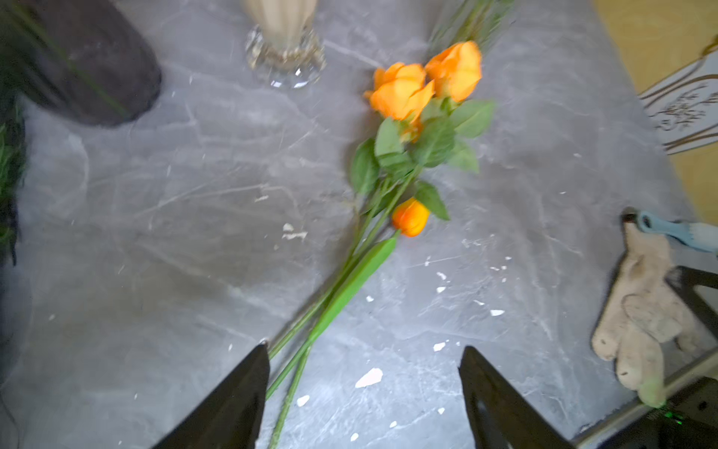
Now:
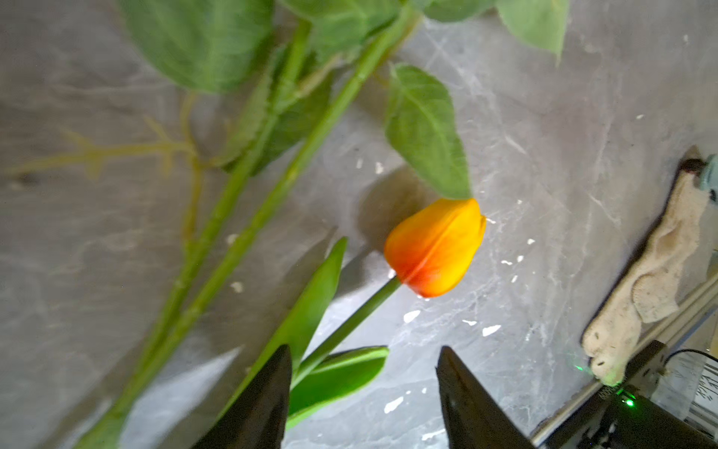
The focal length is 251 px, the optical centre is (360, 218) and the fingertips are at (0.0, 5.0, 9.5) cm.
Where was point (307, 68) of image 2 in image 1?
[390, 184]
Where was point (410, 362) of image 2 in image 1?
[444, 318]
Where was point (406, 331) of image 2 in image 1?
[439, 298]
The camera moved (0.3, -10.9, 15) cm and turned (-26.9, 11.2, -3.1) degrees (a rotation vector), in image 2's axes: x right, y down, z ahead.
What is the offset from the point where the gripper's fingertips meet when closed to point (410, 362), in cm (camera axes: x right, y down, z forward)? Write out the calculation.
In image 1: (444, 318)
Lens distortion: small
Corrected for the turn = (444, 318) rotated by (26.9, -11.2, 3.1) degrees = (386, 196)
Shift in y = 196 - 362 = -166 px
Pixels from centre = 196 - 218 = -22 px
Depth = (focal length * move down - pixels from centre * move ahead) / shift = (251 * (-10.9) - (-22) * 15) / (-166) = (-2735.9 - (-330)) / (-166) = -2405.9 / (-166) = 14.5 cm
Right of the camera ~ 2.9 cm
Down from the camera ~ 7.8 cm
From the fingertips = (right, down, depth) - fingertips = (2.9, 7.8, 14.5) - (0.0, 5.0, 9.5) = (2.9, 2.8, 5.0) cm
Would the fingertips close on that exact spot? no
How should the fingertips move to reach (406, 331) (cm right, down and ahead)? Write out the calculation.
In image 1: (439, 298)
Lens distortion: small
Corrected for the turn = (439, 298) rotated by (26.9, -11.2, 3.1) degrees = (384, 179)
Shift in y = 179 - 331 = -152 px
Pixels from centre = 179 - 218 = -39 px
Depth = (focal length * move down - pixels from centre * move ahead) / shift = (251 * (-10.9) - (-39) * 15) / (-152) = (-2735.9 - (-585)) / (-152) = -2150.9 / (-152) = 14.2 cm
Right of the camera ~ 2.6 cm
Down from the camera ~ 6.0 cm
From the fingertips = (right, down, depth) - fingertips = (2.6, 6.0, 14.2) - (0.0, 5.0, 9.5) = (2.6, 1.0, 4.7) cm
Would the fingertips close on that exact spot? no
